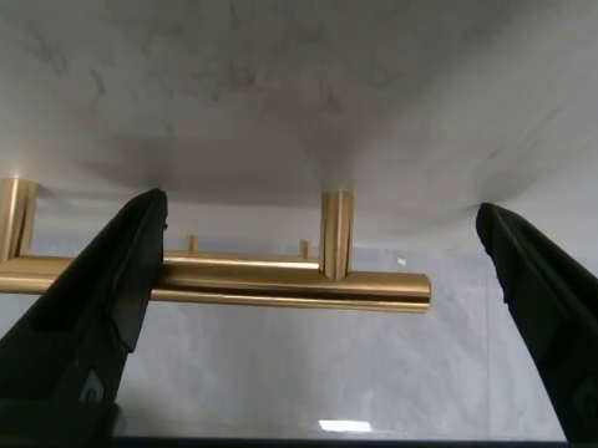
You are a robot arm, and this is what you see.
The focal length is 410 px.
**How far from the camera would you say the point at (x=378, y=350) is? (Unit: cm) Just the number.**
53.0

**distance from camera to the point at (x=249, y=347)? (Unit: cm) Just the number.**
52.4

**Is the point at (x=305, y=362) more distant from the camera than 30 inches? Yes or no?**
No

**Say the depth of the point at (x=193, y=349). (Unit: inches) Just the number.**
20.5

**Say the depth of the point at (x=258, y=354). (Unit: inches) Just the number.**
20.6

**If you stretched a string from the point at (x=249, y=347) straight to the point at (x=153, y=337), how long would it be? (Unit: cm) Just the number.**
12.3

